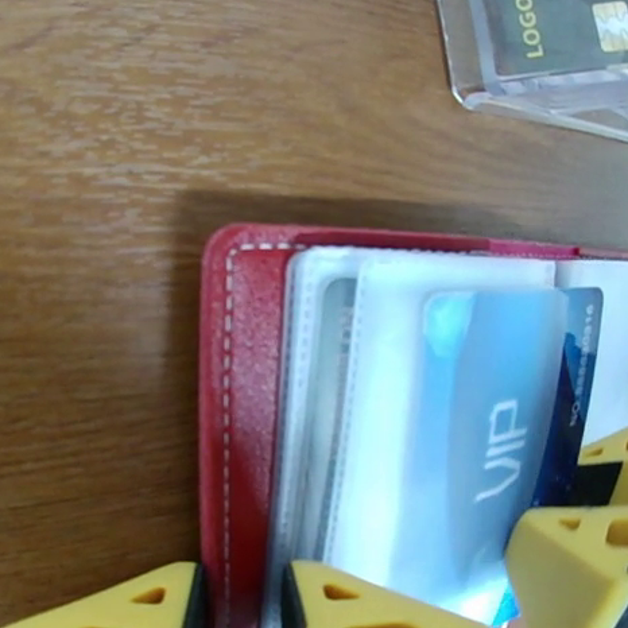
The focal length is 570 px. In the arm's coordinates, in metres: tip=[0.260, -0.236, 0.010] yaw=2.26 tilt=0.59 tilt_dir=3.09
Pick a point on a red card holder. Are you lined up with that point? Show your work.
Red card holder: at (231, 409)
Spot straight below the gripper: (269, 573)
Error right in the picture ≈ -0.008 m
Error up in the picture ≈ 0.031 m
Picture right, in the arm's axes = (cos(yaw), sin(yaw)) = (cos(2.26), sin(2.26)) = (-0.636, 0.772)
Picture up, in the arm's axes = (-sin(yaw), cos(yaw)) = (-0.772, -0.636)
Move = error right * picture right + error up * picture up = -0.008 * (-0.636, 0.772) + 0.031 * (-0.772, -0.636) = (-0.019, -0.026) m
New position = tip + move = (0.260, -0.236) + (-0.019, -0.026) = (0.241, -0.262) m
Distance to move = sqrt((-0.019)^2 + (-0.026)^2) = 0.032 m
Lined up (within 0.02 m)? 0.032 >= 0.02, so no
